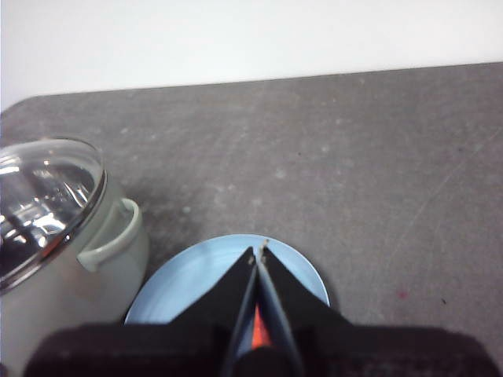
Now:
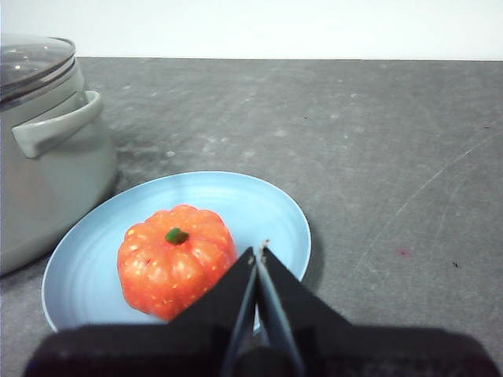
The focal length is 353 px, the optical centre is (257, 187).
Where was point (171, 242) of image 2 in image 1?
hidden
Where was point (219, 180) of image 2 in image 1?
[240, 242]
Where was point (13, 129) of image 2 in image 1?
[78, 257]
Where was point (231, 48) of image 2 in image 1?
[215, 73]
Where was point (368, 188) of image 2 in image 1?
[366, 230]
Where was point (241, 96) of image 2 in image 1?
[236, 131]
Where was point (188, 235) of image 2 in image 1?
hidden
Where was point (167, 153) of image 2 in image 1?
[184, 209]
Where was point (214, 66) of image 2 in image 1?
[202, 94]
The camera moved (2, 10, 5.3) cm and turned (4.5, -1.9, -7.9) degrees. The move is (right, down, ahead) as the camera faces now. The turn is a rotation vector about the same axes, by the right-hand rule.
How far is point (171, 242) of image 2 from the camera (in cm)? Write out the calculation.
In image 1: hidden, so can't triangulate
Estimated depth: about 22.7 cm
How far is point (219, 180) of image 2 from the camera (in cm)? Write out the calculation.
In image 1: (240, 242)
Lens distortion: small
With the camera's turn undone = (240, 242) rotated by (-4.5, 1.9, 7.9) degrees = (242, 269)
Disparity in y = 269 - 180 = 89 px
Pixels from centre = 269 - 187 = 82 px
Depth = (focal length * move down - pixels from centre * move ahead) / disparity = (353 * 10 - 82 * 5.3) / 89 = (3530 - 434.6) / 89 = 3095.4 / 89 = 34.8 cm
